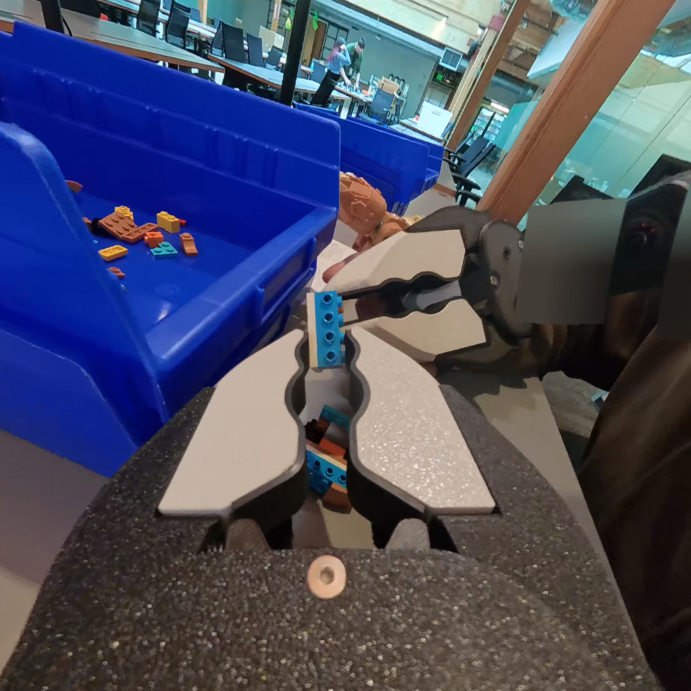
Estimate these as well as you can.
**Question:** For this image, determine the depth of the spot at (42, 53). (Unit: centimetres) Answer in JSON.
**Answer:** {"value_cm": 23.1}

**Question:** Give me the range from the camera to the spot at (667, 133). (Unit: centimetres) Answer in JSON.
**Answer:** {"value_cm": 279.7}

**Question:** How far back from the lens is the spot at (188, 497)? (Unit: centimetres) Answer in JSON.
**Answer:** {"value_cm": 6.3}

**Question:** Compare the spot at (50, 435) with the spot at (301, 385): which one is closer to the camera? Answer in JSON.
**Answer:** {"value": "spot at (301, 385)"}

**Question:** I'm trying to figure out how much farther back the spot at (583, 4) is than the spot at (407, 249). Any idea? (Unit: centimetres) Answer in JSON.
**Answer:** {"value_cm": 455.6}

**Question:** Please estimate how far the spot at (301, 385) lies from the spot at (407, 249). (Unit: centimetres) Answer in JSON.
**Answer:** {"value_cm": 9.7}

